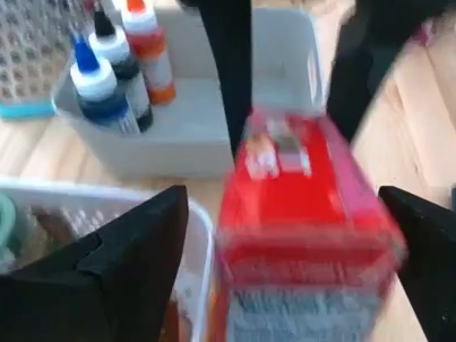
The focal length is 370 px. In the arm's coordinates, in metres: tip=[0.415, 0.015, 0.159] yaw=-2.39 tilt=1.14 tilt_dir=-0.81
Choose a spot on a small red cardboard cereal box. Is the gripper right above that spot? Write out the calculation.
Small red cardboard cereal box: pixel (310, 244)
Spot straight below the gripper: (285, 205)
Error right in the picture ≈ 0.002 m
Error up in the picture ≈ -0.028 m
Picture right, in the arm's axes = (cos(yaw), sin(yaw)) = (cos(-2.39), sin(-2.39)) = (-0.731, -0.683)
Picture up, in the arm's axes = (-sin(yaw), cos(yaw)) = (0.683, -0.731)
Move = error right × picture right + error up × picture up = 0.002 × (-0.731, -0.683) + (-0.028) × (0.683, -0.731) = (-0.021, 0.019) m
Target = tip + move = (0.415, 0.015) + (-0.021, 0.019) = (0.394, 0.034) m
Distance to move = √((-0.021)² + 0.019²) = 0.028 m
Lined up (within 0.02 m)? 0.028 ≥ 0.02, so no
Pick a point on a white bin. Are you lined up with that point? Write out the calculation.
White bin: pixel (182, 147)
Spot straight below the gripper: (285, 205)
Error right in the picture ≈ -0.064 m
Error up in the picture ≈ 0.126 m
Picture right, in the arm's axes = (cos(yaw), sin(yaw)) = (cos(-2.39), sin(-2.39)) = (-0.731, -0.683)
Picture up, in the arm's axes = (-sin(yaw), cos(yaw)) = (0.683, -0.731)
Move = error right × picture right + error up × picture up = -0.064 × (-0.731, -0.683) + 0.126 × (0.683, -0.731) = (0.133, -0.048) m
Target = tip + move = (0.415, 0.015) + (0.133, -0.048) = (0.548, -0.033) m
Distance to move = √(0.133² + (-0.048)²) = 0.141 m
Lined up (within 0.02 m)? 0.141 ≥ 0.02, so no
